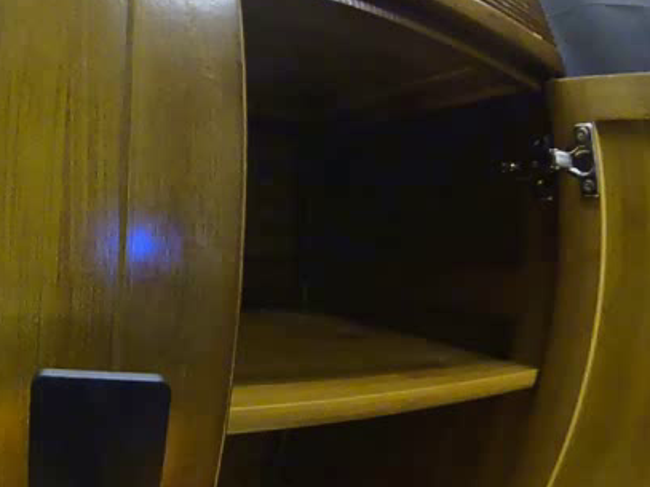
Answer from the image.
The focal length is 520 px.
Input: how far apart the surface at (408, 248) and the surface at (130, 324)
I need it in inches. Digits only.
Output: 13.1
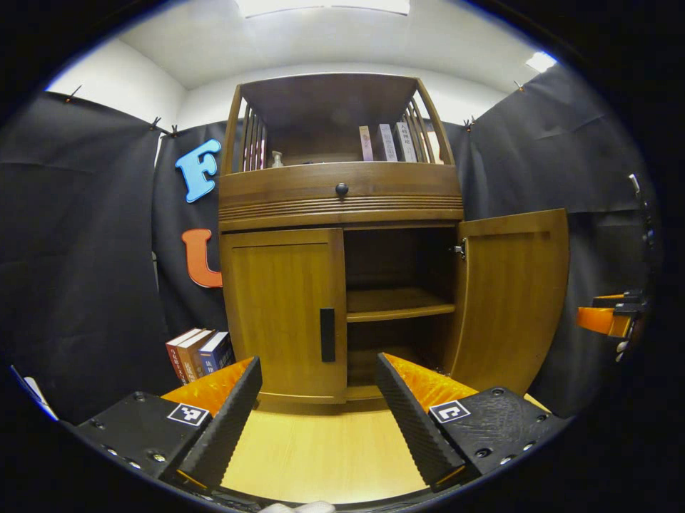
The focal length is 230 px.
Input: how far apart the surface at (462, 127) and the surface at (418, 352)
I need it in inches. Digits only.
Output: 52.7
